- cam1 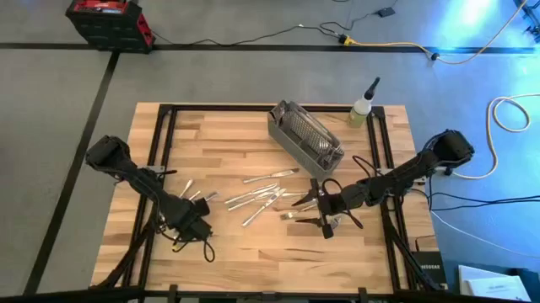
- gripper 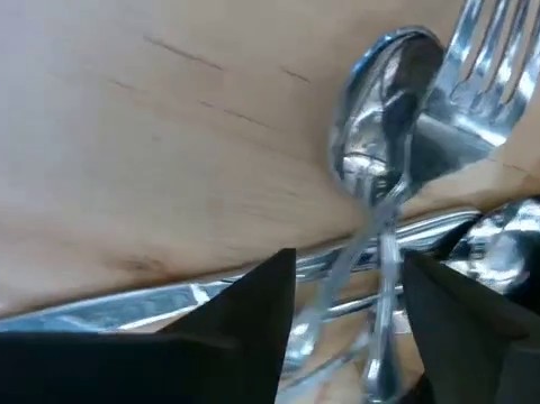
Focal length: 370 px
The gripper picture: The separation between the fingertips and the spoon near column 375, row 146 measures 4cm.
